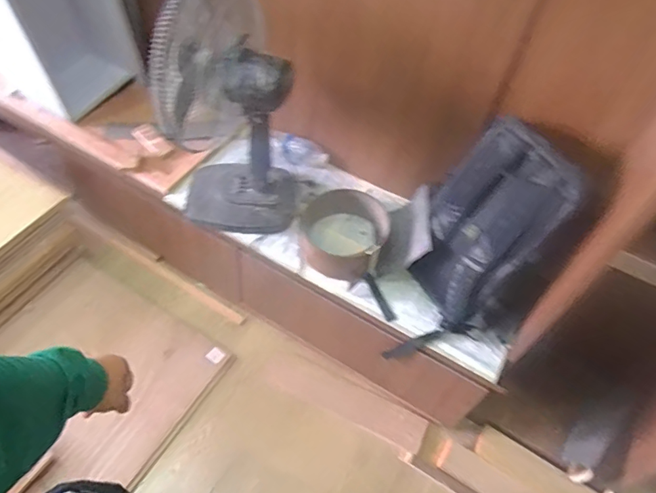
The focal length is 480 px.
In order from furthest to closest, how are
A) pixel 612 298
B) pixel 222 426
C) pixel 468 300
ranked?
1. pixel 222 426
2. pixel 612 298
3. pixel 468 300

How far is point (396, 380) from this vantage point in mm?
1410

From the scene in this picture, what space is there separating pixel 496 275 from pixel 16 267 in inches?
56.95

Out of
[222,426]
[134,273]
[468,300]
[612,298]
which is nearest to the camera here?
[468,300]

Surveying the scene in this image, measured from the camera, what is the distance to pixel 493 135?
106.1 cm

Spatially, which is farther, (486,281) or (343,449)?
(343,449)

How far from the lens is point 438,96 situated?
1212mm

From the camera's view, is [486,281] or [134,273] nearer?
[486,281]

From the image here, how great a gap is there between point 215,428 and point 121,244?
794 mm

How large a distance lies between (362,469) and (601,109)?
1.096 metres

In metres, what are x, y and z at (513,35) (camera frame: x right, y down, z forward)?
(0.380, -0.435, 1.013)

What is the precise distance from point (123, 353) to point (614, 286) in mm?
1403

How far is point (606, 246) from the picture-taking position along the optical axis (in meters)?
0.873

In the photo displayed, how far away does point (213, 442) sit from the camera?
4.543 feet

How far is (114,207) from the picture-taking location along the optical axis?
1735 mm

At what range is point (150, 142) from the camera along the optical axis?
1526 mm

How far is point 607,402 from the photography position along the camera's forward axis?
4.331 ft

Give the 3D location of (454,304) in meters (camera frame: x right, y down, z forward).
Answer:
(0.304, 0.141, 1.174)

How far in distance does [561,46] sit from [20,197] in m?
1.647

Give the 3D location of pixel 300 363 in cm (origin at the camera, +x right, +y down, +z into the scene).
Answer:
(-9.2, 37.8, 154.9)

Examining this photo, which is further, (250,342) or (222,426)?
(250,342)

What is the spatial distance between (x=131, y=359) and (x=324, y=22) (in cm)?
114.0

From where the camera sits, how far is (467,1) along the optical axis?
1053 mm
